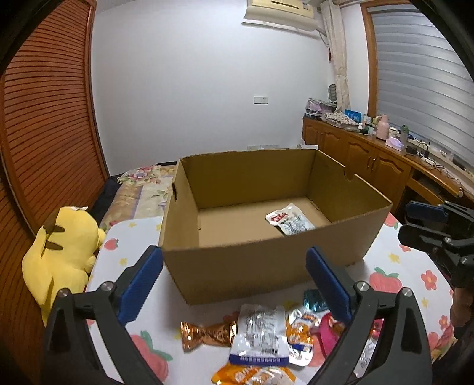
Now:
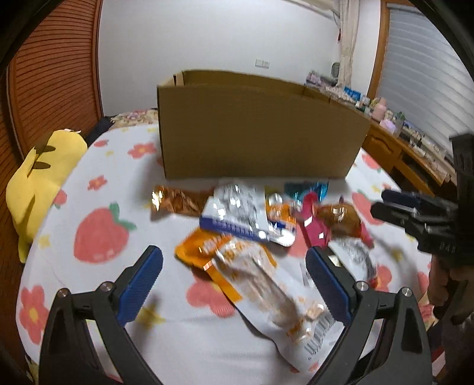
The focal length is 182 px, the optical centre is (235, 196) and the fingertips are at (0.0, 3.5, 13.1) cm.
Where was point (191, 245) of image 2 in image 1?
[224, 374]
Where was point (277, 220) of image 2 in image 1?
[297, 342]
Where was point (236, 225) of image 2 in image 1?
[260, 357]
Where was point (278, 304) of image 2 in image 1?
out of view
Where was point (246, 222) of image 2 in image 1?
[269, 352]
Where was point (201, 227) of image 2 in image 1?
[230, 362]
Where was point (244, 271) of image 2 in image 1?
out of view
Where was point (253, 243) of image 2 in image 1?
[275, 370]
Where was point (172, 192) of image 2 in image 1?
[199, 329]
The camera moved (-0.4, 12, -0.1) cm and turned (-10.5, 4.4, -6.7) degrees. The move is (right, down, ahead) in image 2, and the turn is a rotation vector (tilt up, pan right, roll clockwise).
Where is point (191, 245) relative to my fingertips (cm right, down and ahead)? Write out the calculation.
Same point in image 1: (224, 374)
Lens distortion: too large to triangulate
Estimated depth ≈ 15.4 cm
Right of the camera ≈ -3.9 cm
Down from the camera ≈ 4.3 cm
From the fingertips = (right, down, depth) - fingertips = (-3.9, 4.3, 15.4) - (0.0, 3.5, 13.1) = (-3.9, 0.8, 2.3) cm
If I closed now, would that point be between the fingertips? no
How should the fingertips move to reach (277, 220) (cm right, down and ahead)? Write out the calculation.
Same point in image 1: (297, 342)
Lens distortion: too large to triangulate
Estimated depth ≈ 18.4 cm
Right of the camera ≈ 4.4 cm
Down from the camera ≈ 2.5 cm
From the fingertips = (right, down, depth) - fingertips = (4.4, 2.5, 18.4) - (0.0, 3.5, 13.1) = (4.4, -1.0, 5.3) cm
If I closed now, would that point be between the fingertips? no
